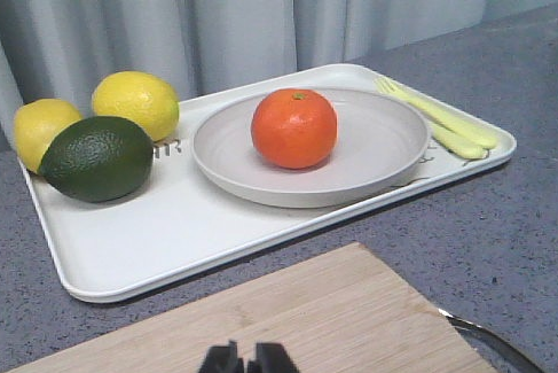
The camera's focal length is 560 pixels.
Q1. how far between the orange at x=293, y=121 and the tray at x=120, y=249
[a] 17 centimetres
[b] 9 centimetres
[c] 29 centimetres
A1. a

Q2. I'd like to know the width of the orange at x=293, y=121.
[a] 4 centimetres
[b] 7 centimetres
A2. b

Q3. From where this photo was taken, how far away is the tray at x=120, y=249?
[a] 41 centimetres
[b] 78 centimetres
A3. a

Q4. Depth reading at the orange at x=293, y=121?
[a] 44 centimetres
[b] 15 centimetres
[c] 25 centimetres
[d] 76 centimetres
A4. a

